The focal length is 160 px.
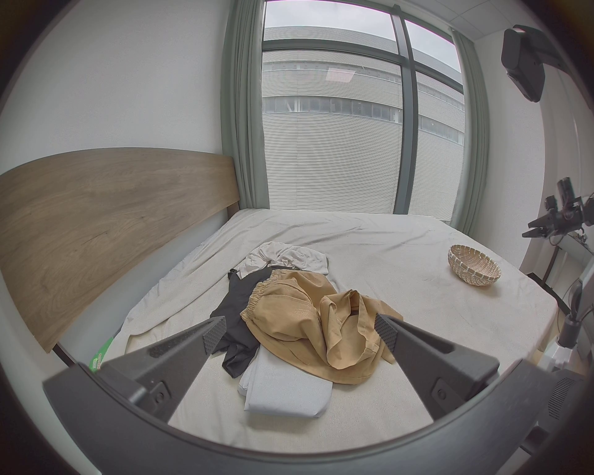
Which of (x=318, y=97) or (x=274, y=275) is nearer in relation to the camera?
(x=274, y=275)

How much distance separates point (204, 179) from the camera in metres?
0.831

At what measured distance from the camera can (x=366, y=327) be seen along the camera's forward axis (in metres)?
0.289

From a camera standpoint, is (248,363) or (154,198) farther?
(154,198)

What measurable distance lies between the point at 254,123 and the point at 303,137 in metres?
0.449

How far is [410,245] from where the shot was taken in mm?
776

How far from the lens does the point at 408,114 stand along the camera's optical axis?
1.103 metres

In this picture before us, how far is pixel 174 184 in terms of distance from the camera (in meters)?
0.598

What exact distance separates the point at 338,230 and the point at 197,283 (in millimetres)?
781

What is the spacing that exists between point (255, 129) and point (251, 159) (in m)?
0.243

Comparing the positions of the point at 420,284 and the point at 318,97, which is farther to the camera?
the point at 318,97

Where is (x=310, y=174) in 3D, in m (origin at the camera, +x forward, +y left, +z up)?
(1.413, -0.122, 0.591)

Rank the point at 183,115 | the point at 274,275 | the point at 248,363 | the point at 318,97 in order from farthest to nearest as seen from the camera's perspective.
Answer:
the point at 318,97 > the point at 183,115 > the point at 274,275 > the point at 248,363

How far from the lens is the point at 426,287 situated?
0.473 metres

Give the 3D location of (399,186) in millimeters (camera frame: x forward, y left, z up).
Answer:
(1427, -1053, 531)

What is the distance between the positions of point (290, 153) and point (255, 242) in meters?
0.975

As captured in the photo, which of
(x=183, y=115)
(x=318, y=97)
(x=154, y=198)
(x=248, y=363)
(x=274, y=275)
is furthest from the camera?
(x=318, y=97)

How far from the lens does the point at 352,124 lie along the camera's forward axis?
1.233 m

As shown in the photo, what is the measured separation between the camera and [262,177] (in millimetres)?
1301

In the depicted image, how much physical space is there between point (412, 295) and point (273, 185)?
1355 mm

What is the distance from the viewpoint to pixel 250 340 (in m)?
0.292

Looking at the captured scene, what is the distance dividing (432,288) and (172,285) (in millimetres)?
940

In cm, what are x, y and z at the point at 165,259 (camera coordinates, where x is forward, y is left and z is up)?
(56.1, 55.5, -9.1)
